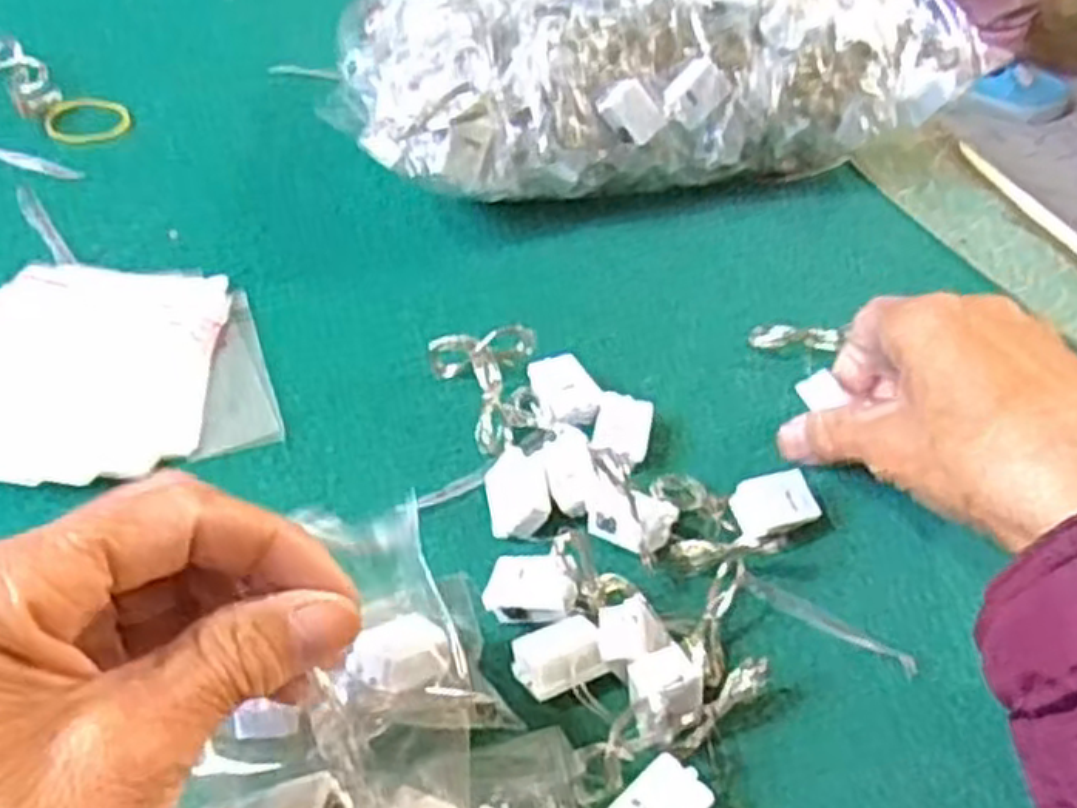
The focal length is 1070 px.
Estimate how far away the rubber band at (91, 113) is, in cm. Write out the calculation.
Opposite edges: (42, 122), (134, 122)
Real size ≈ 4.4 cm
Size in pixels = 134 − 42 = 92 px
Depth = focal length × real size ÷ size in pixels = 1070 × 4.4 ÷ 92 = 51.2 cm
